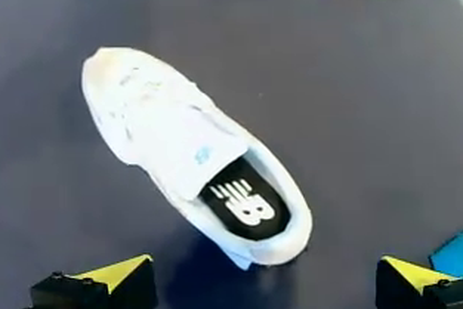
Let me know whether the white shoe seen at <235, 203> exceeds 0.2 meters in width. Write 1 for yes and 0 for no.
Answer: 0
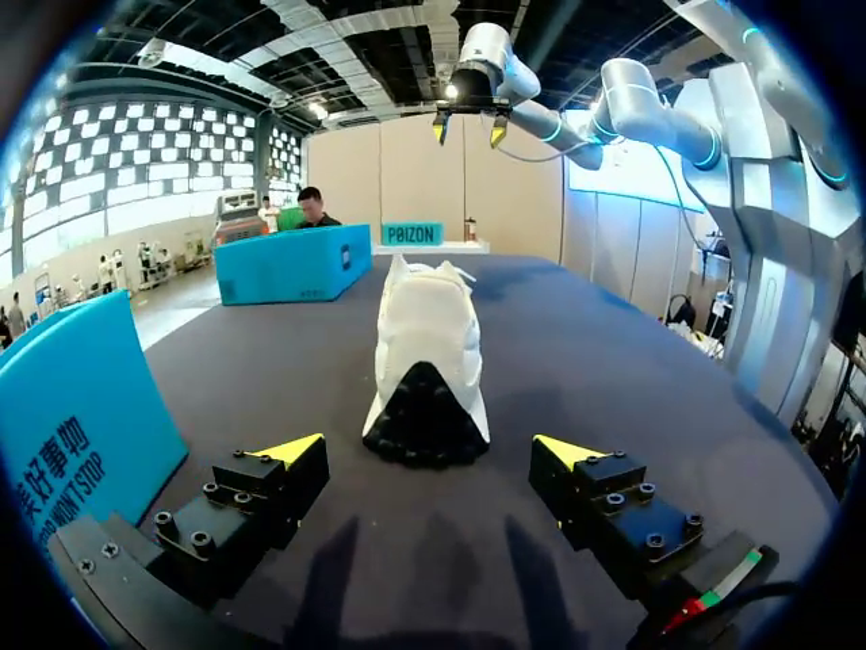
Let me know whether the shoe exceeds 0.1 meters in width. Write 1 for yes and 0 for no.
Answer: 0
